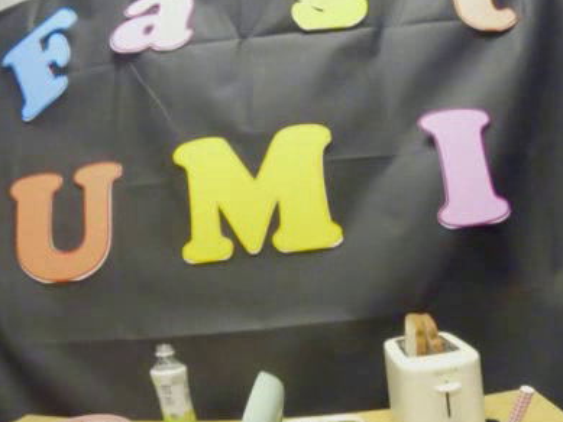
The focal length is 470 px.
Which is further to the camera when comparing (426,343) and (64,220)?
(64,220)

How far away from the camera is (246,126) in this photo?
3.446ft

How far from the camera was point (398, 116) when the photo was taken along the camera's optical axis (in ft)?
3.349

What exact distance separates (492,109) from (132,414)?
3.775ft

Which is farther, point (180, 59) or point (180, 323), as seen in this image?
point (180, 59)

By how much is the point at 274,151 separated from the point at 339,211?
0.703 ft

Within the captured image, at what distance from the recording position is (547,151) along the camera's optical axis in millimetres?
946

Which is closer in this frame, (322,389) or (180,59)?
(322,389)

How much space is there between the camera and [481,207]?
942 millimetres

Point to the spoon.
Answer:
(517, 412)

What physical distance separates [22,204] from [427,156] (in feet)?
3.222

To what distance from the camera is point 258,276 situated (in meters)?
0.979

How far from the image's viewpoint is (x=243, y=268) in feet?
3.237

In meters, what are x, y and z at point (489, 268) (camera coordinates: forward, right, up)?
(0.929, 0.447, -0.136)

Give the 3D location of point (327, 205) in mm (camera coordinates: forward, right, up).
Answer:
(999, 98, 13)

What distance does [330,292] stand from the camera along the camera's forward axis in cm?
95.5

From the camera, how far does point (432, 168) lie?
0.980m

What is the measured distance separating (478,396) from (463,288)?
1.311 ft
